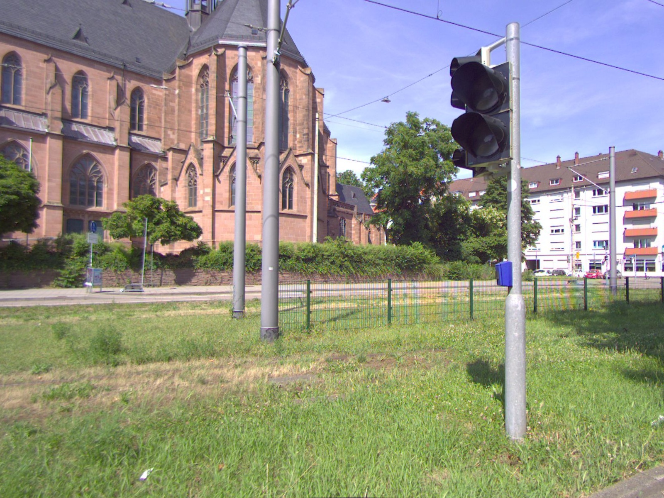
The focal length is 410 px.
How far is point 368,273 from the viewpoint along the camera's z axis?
114ft

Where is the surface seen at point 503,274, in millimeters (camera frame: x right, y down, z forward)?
(1396, 201, 3260)

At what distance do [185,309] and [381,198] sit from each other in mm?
33505

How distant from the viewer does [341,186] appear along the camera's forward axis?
69841 mm

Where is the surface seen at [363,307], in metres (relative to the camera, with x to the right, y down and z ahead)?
(1.14, 1.98, 14.37)

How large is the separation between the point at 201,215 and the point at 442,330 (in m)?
30.5

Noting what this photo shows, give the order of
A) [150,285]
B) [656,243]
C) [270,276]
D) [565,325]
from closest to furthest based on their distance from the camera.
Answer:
[270,276]
[565,325]
[150,285]
[656,243]

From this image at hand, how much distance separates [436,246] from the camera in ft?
157

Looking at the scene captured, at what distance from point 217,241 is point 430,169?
73.2ft

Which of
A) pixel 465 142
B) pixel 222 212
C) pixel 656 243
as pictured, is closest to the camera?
pixel 465 142

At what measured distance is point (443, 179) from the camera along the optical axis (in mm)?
38415

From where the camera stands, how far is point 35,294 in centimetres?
2001

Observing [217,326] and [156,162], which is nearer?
[217,326]

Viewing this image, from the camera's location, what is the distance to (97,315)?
12.4m

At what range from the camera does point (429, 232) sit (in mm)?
53625

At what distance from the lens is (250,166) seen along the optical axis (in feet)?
119

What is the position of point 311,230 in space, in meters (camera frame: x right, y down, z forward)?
(-1.63, -1.41, 33.64)

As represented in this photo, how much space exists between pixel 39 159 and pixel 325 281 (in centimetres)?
2555

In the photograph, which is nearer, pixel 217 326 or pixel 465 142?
pixel 465 142

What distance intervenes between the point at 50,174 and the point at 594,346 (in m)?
39.7

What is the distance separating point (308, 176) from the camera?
38.9 m

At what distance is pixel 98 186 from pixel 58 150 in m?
4.15

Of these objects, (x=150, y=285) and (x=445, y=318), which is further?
(x=150, y=285)
